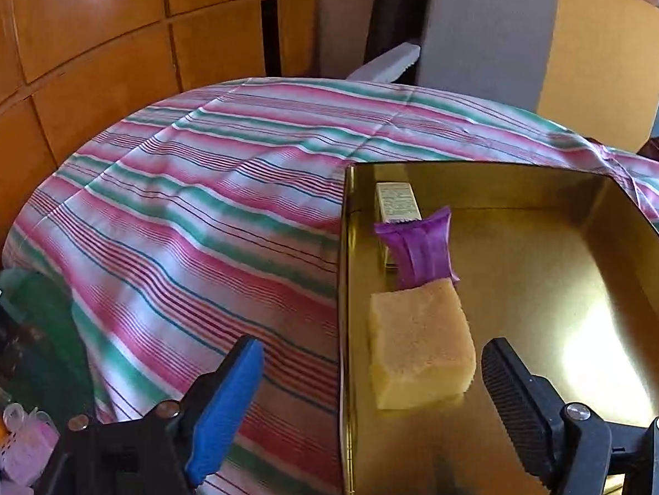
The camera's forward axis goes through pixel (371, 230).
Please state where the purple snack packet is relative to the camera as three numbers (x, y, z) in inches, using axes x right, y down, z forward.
(1.2, -0.1, 8.4)

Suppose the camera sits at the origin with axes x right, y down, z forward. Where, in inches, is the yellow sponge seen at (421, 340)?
(1.1, 2.0, 6.9)

